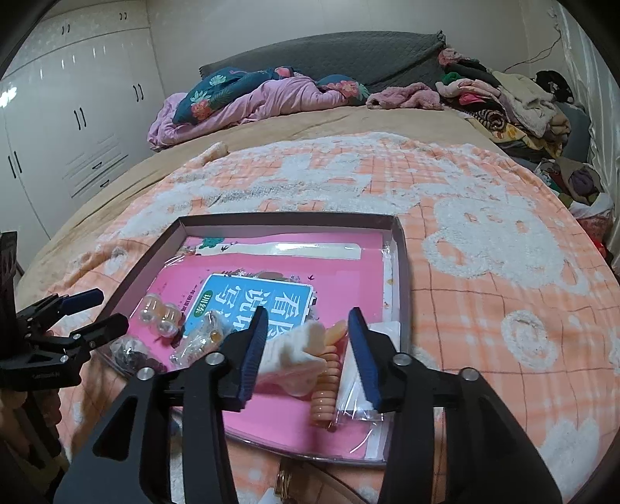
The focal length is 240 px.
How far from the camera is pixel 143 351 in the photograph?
0.16 m

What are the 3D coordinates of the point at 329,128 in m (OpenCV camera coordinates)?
(0.077, -0.461, 0.779)

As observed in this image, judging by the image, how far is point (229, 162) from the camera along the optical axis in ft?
1.99

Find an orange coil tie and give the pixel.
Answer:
(328, 384)

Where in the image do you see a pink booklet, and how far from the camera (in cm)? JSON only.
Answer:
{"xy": [271, 423], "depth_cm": 13.9}

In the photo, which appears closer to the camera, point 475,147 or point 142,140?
point 475,147

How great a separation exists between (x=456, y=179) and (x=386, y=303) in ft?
1.05

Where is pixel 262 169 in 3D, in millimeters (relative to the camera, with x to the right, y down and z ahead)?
(-102, -191, 504)

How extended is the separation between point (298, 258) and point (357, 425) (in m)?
0.18

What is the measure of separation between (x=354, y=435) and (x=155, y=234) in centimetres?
41.7

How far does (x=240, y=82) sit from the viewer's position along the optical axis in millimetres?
1161

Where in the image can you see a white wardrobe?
[70, 116]

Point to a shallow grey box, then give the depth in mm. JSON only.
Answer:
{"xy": [155, 248], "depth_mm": 279}

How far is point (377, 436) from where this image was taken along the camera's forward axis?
0.12m

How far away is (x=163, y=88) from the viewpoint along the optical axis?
1.93 meters

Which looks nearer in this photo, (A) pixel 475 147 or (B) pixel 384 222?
(B) pixel 384 222

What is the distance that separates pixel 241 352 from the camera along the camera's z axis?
79 millimetres

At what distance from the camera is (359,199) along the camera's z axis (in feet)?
1.15

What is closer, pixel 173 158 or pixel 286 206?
pixel 286 206

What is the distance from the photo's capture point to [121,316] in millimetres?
138

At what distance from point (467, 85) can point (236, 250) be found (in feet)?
5.04
